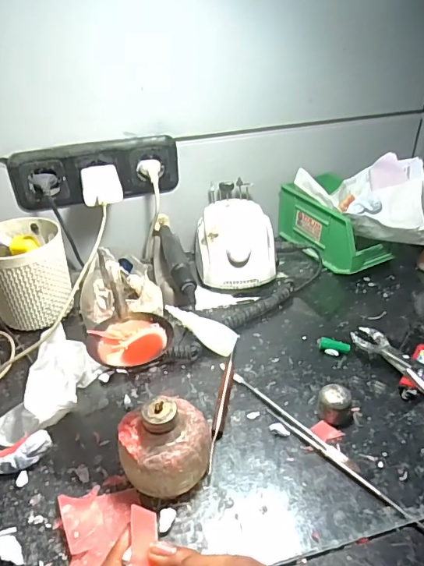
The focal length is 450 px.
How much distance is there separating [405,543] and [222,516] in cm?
13.8

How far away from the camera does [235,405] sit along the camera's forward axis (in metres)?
0.445

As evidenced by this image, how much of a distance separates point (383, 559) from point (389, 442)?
4.07 inches

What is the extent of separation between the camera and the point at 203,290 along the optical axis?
0.601 m

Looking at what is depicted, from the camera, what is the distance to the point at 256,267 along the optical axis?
0.577 meters

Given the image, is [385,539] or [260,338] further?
[260,338]

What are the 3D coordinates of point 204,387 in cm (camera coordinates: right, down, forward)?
(-0.8, 10.8, 46.3)

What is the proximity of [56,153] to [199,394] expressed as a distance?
362 mm

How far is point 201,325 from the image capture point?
1.631 ft

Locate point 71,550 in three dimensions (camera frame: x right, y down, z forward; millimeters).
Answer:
(-104, 198, 332)

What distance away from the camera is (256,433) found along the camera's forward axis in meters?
0.417

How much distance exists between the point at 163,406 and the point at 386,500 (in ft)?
0.637

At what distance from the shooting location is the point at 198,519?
0.352 meters

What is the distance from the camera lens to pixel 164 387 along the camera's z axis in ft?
1.536

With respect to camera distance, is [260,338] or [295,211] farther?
[295,211]

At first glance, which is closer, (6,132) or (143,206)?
(6,132)

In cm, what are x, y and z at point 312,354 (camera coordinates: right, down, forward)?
(11.3, 8.0, 50.0)

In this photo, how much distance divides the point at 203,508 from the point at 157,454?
6.1 cm

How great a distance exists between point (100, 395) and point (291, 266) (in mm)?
326

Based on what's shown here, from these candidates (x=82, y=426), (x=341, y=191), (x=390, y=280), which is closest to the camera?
(x=82, y=426)

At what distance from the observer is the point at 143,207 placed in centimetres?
65.7

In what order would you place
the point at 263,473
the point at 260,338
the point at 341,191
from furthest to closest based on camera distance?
the point at 341,191
the point at 260,338
the point at 263,473

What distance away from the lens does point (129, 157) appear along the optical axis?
61.0 cm
